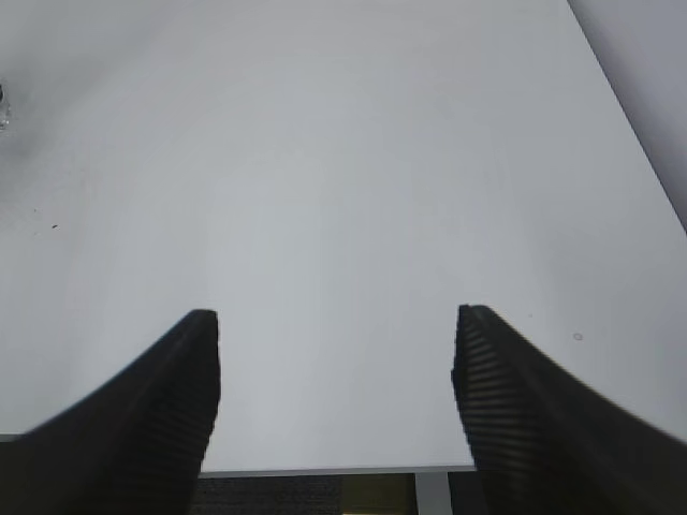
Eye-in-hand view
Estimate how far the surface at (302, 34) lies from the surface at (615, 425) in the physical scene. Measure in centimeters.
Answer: 56.8 cm
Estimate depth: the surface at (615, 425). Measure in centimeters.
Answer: 7.4 cm
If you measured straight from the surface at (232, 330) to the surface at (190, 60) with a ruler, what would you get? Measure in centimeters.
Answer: 31.6 cm
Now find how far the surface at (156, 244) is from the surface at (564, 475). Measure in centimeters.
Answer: 38.6 cm
